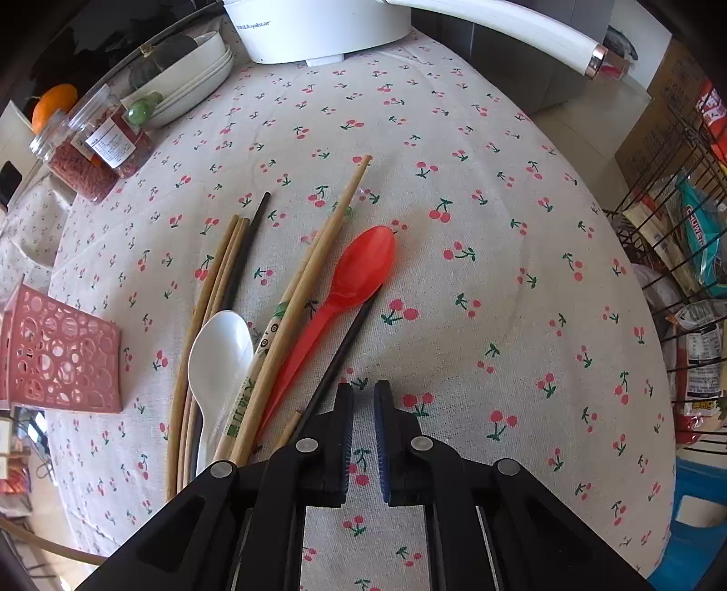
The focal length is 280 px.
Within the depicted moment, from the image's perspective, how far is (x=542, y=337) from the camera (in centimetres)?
12.3

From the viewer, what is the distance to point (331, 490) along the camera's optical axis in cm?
6.6

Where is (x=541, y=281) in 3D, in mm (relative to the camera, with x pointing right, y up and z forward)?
(96, 21, 131)

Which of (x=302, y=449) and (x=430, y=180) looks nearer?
(x=302, y=449)

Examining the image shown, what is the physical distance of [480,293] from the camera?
133 millimetres

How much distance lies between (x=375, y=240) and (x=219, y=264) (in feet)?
0.316

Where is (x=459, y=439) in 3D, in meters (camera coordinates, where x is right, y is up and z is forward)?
(0.043, -0.055, 0.116)

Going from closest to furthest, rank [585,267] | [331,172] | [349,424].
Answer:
[349,424], [585,267], [331,172]

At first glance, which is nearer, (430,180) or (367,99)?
(430,180)

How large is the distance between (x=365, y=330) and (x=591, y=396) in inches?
5.04

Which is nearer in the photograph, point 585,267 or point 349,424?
point 349,424

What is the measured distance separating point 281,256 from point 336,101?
6.24 inches

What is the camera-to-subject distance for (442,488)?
0.199ft

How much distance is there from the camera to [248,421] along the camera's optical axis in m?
0.117

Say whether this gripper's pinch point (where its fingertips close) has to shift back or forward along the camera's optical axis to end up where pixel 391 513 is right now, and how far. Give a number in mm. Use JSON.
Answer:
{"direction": "back", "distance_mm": 20}

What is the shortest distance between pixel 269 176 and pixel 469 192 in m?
0.135

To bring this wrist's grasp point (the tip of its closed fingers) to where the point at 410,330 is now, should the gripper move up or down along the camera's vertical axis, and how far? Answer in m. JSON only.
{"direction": "up", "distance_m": 0.031}

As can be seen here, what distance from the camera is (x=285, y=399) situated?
130 mm

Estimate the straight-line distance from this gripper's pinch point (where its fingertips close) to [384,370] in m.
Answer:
0.015

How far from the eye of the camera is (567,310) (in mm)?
124

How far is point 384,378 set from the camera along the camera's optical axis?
0.420 feet

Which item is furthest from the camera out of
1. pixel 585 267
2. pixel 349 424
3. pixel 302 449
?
pixel 585 267

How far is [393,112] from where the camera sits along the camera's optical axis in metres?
0.177

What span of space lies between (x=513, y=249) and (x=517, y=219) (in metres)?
0.023

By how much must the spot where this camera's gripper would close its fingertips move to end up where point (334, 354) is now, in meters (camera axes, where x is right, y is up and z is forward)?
(-0.016, 0.020, 0.005)

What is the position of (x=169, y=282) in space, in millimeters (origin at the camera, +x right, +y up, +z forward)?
(-135, 25, 157)

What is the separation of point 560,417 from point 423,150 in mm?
182
